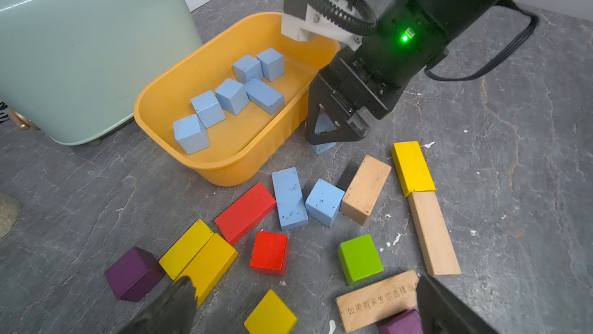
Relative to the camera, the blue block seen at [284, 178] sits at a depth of 26.7 centimetres.
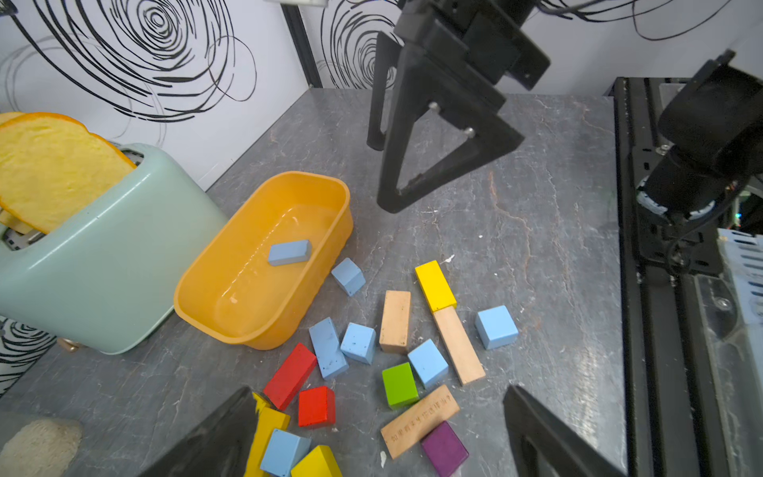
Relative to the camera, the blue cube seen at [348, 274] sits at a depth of 34.2 centimetres.
